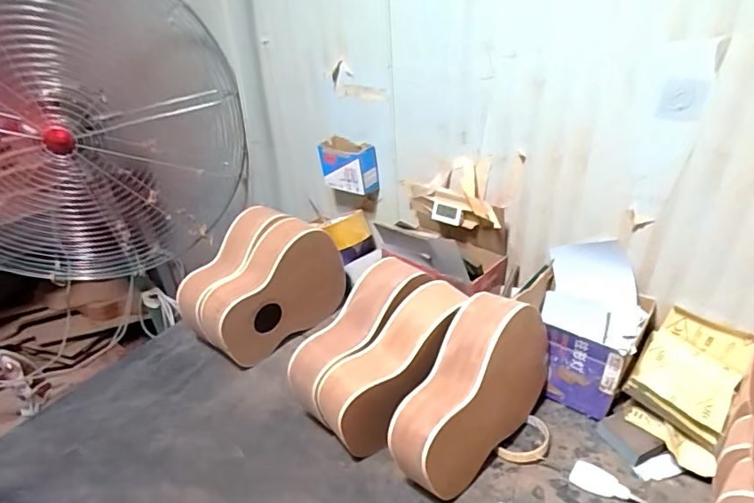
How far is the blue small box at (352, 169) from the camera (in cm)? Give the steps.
Edges: (320, 165), (378, 165)
Physical span ≈ 11.7 cm
Span in the image = 378 - 320 = 58 px
Focal length ≈ 500 px
Distance from the camera = focal length × physical span / span in the image = 500 × 11.7 / 58 = 100.9 cm
